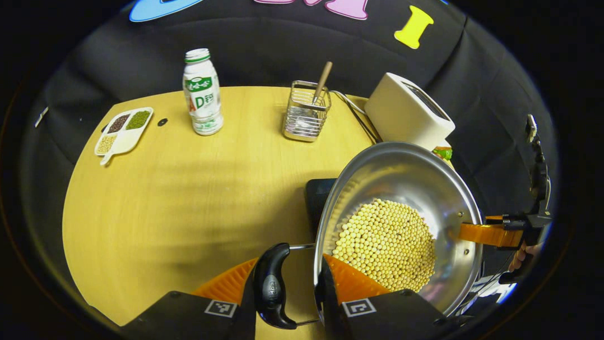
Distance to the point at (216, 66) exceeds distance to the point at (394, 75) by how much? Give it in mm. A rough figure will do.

62

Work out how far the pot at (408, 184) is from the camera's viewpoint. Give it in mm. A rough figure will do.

231

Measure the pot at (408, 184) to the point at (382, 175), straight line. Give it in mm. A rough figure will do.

58

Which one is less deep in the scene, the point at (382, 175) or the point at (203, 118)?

point at (382, 175)

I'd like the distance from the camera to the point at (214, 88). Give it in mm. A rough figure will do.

256

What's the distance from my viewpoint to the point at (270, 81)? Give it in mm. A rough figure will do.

553

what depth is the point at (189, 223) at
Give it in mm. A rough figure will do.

225

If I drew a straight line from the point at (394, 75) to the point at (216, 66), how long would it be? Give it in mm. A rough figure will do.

527

